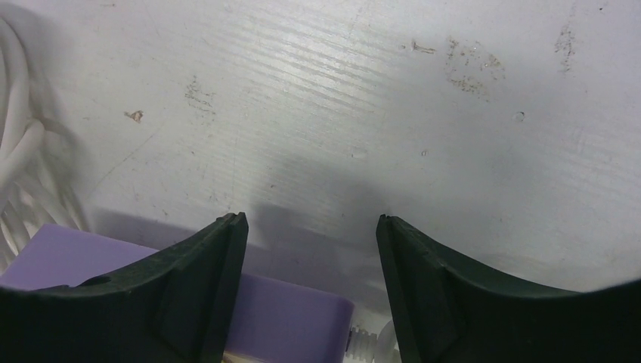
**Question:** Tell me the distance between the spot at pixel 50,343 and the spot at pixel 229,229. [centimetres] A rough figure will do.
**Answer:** Approx. 8 cm.

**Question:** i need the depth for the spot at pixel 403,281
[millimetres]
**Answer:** Approx. 111 mm.

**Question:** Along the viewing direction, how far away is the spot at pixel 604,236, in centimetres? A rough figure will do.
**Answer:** Approx. 13 cm.

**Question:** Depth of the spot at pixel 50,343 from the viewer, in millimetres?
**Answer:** Approx. 46 mm.

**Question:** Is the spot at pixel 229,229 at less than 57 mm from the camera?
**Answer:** No.

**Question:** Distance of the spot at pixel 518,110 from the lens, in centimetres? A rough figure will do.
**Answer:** Approx. 13 cm.

